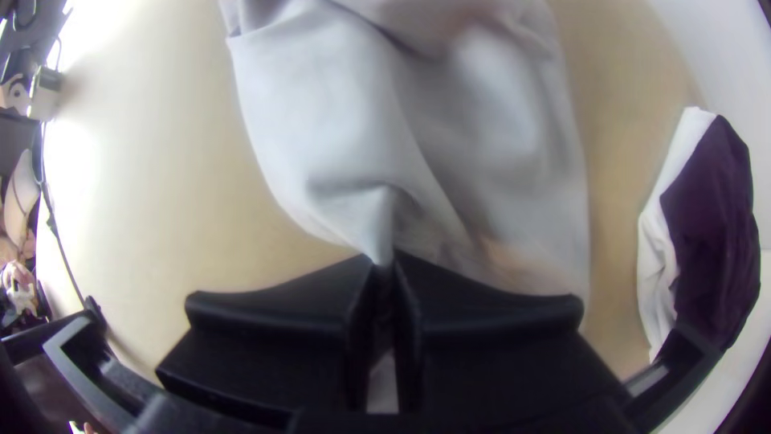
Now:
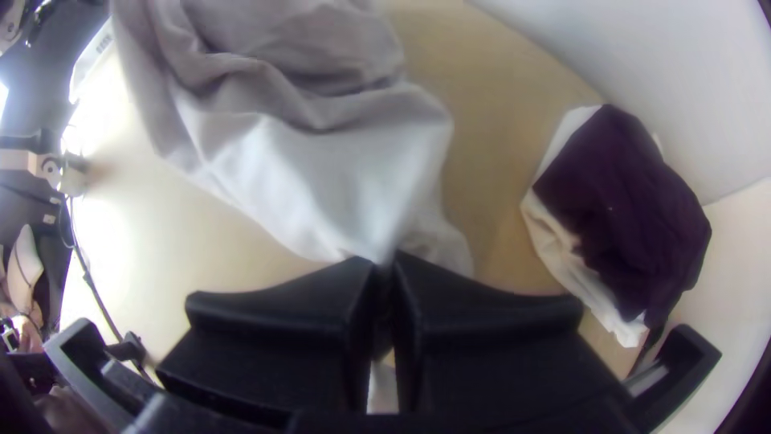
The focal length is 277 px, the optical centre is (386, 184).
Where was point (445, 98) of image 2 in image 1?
[576, 39]
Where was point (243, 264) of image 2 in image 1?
[235, 239]
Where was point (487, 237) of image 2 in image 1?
[599, 251]
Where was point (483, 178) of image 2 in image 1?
[611, 167]
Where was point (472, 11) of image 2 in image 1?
out of view
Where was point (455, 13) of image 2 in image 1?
out of view
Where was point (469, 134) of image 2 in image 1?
[602, 99]
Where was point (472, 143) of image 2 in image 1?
[605, 113]
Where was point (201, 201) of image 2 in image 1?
[182, 129]
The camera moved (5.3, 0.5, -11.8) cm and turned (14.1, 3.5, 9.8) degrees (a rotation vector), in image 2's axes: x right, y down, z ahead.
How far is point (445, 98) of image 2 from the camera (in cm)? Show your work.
Same point in image 1: (576, 39)
Lens distortion: too large to triangulate
Estimated depth ≈ 31.2 cm
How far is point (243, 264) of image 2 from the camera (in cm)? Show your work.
Same point in image 1: (235, 239)
Lens distortion: too large to triangulate
Estimated depth ≈ 25.6 cm
